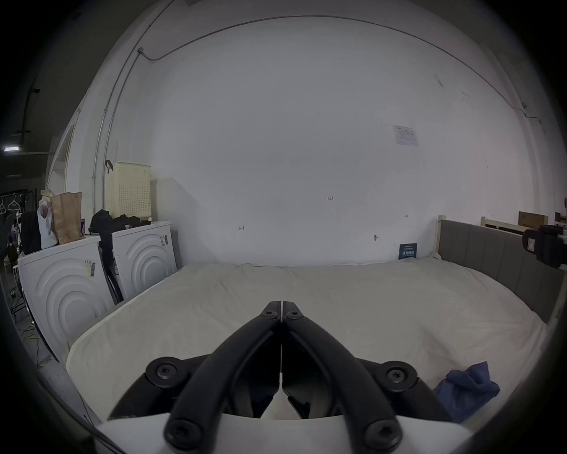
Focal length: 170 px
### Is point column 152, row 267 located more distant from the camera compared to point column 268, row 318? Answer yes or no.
Yes.

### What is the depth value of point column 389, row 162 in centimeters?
Roughly 102.3 cm.

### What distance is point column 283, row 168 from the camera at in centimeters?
Roughly 112.1 cm.

